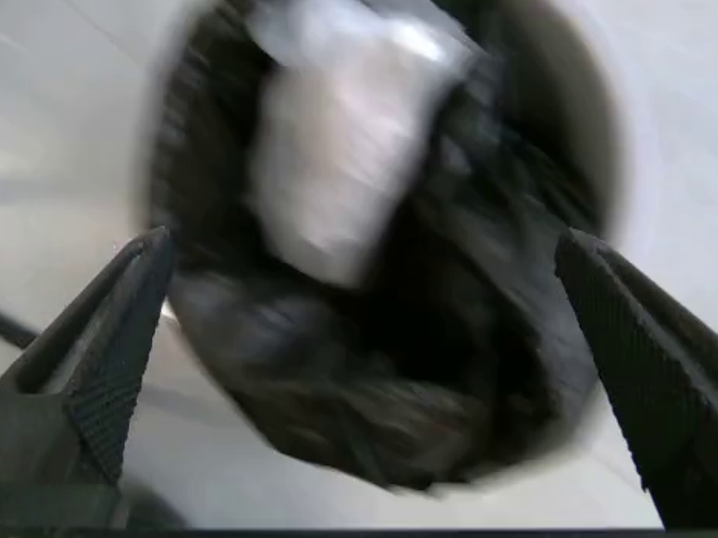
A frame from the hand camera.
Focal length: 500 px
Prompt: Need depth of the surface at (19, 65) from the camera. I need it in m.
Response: The surface at (19, 65) sits about 0.546 metres away.

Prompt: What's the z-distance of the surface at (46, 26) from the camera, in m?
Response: 0.541 metres.

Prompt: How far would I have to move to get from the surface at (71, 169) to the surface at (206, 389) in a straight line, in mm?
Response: Close to 288 millimetres.

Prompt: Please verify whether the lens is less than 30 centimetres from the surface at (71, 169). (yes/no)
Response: no

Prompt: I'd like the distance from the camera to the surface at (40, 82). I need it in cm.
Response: I'd estimate 54.2 centimetres.

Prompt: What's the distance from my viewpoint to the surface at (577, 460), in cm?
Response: Close to 47.4 centimetres.

